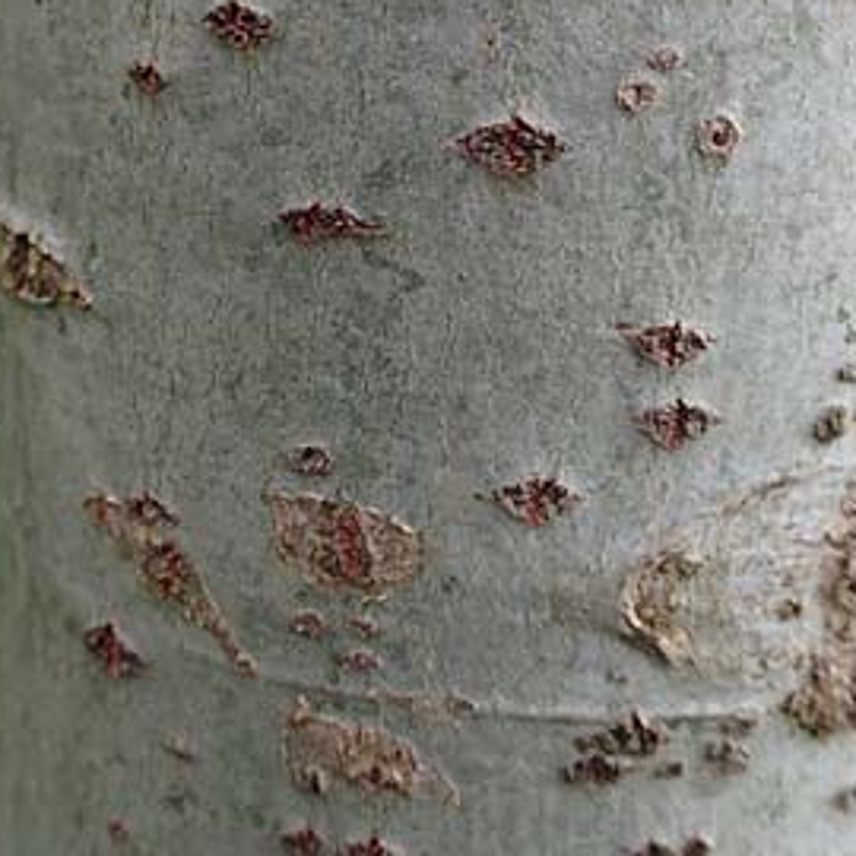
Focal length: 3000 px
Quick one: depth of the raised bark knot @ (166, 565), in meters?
0.78m.

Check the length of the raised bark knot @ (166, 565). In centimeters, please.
6cm.

